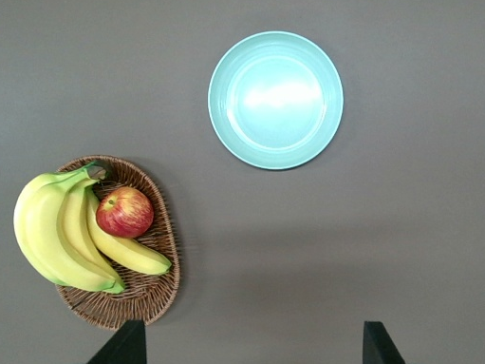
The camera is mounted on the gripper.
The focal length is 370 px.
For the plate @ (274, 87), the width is 19.8 cm.
